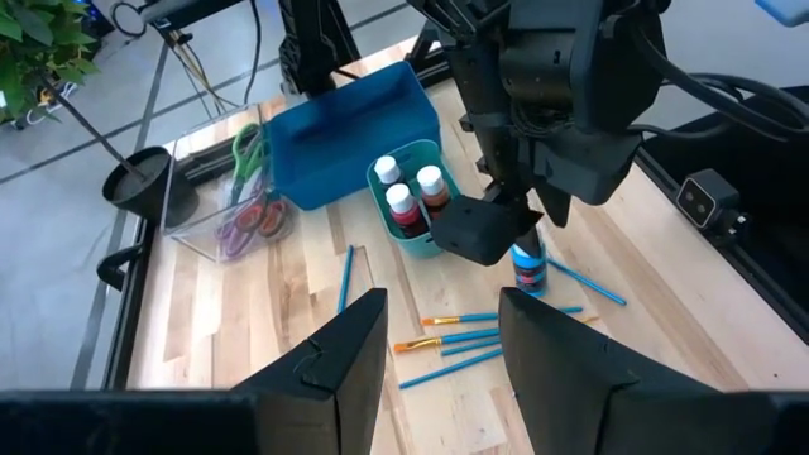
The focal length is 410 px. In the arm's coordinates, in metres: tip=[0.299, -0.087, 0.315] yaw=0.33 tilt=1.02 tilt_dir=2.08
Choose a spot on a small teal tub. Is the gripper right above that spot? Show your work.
Small teal tub: at (421, 245)
Where the gripper would land: below the image
Offset right in the image: about -0.078 m
Offset up in the image: about 0.225 m
Image right, in the arm's axes = (cos(yaw), sin(yaw)) = (cos(0.33), sin(0.33)) = (0.946, 0.324)
Image up, in the arm's axes = (-sin(yaw), cos(yaw)) = (-0.324, 0.946)
Move = offset right * image right + offset up * image up = -0.078 * (0.946, 0.324) + 0.225 * (-0.324, 0.946) = (-0.147, 0.188) m
New position = tip + move = (0.299, -0.087) + (-0.147, 0.188) = (0.152, 0.101) m
Length of the move = sqrt((-0.147)^2 + 0.188^2) = 0.239 m
Lined up (within 0.02 m)? 0.239 >= 0.02, so no
